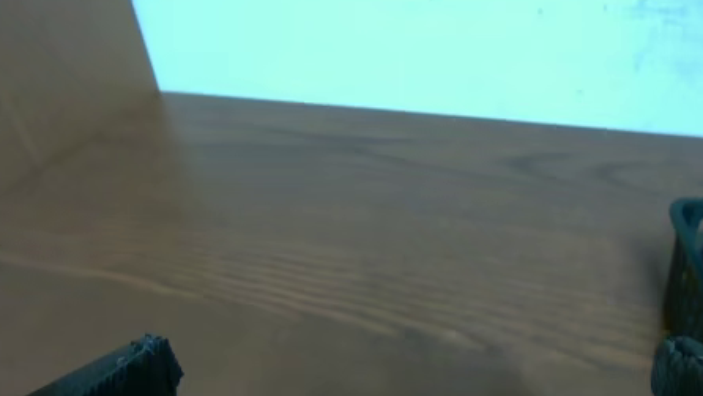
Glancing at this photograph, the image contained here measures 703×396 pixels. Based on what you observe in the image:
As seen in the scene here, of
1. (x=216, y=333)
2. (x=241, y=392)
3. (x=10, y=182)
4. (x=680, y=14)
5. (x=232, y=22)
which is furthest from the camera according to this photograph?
(x=232, y=22)

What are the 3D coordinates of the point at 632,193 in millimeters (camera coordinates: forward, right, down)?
(473, 275, -4)

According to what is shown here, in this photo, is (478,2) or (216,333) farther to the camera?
(478,2)

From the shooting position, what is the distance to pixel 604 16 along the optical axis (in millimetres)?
508

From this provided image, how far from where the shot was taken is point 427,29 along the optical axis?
0.582 m

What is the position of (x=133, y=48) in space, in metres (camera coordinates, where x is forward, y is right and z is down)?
(0.718, -0.292, -0.202)

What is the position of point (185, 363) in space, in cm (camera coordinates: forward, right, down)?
(36.7, -11.3, 11.3)

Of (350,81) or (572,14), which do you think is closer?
(572,14)

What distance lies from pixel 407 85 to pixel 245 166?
220 millimetres

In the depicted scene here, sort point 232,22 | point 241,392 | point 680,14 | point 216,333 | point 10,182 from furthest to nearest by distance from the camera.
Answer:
point 232,22 → point 10,182 → point 680,14 → point 216,333 → point 241,392

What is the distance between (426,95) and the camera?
633mm

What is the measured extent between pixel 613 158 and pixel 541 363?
29.2 centimetres

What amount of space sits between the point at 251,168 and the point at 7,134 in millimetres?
254

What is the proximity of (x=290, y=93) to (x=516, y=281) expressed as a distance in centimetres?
42.3

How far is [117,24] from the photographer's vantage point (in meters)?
0.688

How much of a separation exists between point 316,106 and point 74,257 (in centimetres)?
33.6

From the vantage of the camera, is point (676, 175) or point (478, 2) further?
point (478, 2)

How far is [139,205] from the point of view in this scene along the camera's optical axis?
0.532 metres

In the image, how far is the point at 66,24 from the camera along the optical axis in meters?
0.622

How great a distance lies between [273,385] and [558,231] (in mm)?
269

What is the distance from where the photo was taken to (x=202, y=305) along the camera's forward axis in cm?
41.0

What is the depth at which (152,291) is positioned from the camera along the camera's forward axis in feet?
1.407

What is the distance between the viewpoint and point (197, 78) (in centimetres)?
73.7
